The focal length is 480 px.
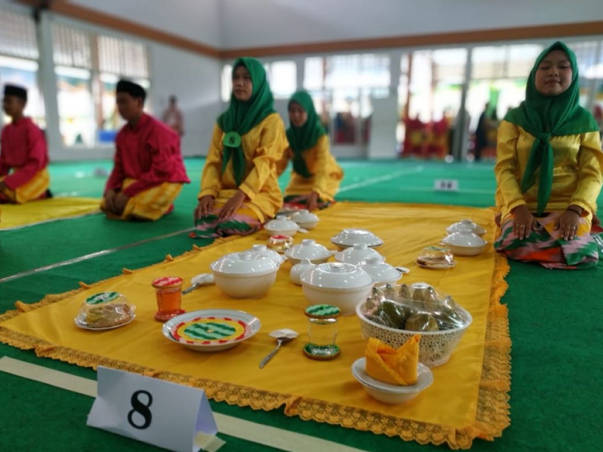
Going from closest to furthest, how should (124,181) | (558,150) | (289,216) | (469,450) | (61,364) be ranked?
(469,450) < (61,364) < (558,150) < (289,216) < (124,181)

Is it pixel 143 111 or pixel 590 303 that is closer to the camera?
pixel 590 303

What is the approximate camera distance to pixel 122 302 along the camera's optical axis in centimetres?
147

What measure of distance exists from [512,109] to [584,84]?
9633 millimetres

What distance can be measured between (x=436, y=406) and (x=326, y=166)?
2.87 m

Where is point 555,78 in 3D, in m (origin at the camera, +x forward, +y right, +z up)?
(2.12, 1.12, 0.65)

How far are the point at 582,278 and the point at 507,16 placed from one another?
1035cm

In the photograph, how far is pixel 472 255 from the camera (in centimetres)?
226

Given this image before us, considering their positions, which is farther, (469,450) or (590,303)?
(590,303)

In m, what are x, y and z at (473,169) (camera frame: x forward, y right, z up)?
(8.65, 3.12, 1.03)

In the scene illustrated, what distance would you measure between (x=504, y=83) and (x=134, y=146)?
32.8 feet

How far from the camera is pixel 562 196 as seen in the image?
2.31 metres

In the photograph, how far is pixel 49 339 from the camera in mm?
1338

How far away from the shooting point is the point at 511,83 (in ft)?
35.9

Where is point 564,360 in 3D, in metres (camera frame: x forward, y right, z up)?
(1.27, 0.70, -0.36)

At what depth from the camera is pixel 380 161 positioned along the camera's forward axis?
36.5ft

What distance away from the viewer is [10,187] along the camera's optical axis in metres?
3.90

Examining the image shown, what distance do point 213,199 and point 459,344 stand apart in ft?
6.25

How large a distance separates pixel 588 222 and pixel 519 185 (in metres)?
0.35

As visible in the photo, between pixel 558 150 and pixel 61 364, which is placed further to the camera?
pixel 558 150

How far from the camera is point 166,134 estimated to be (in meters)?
3.41

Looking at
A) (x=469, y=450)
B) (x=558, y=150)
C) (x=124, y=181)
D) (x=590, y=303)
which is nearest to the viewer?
(x=469, y=450)

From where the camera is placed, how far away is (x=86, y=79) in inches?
386
